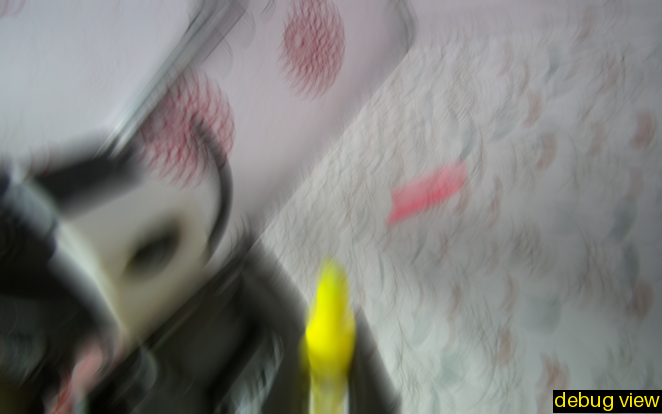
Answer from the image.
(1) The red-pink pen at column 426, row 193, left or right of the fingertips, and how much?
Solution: right 155 mm
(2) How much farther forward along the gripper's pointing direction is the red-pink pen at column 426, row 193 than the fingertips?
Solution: ~262 mm
